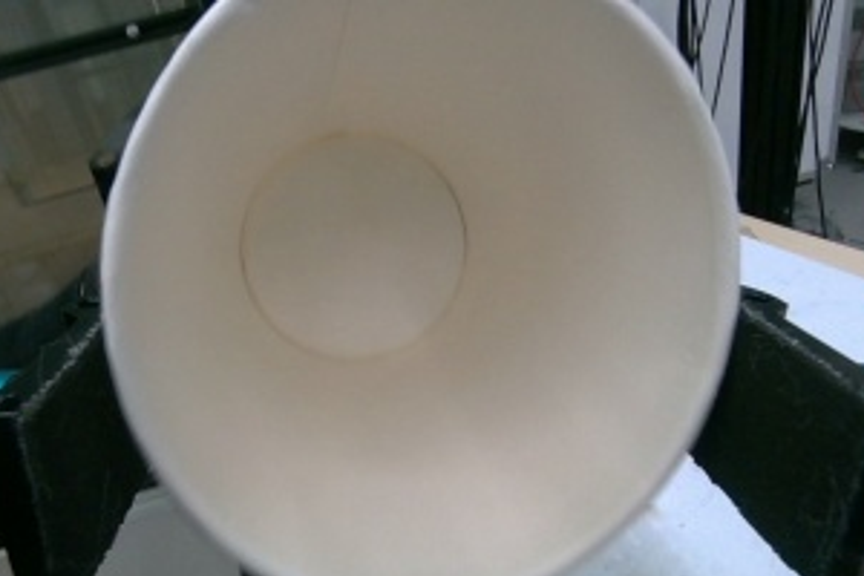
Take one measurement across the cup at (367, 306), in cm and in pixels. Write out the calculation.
Real size ≈ 8.0 cm
Endpoints: (105, 306), (735, 306)
Size in the image = 735 − 105 = 630 px
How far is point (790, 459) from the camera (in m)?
0.08
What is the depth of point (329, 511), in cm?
9.3
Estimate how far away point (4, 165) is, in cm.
211.9
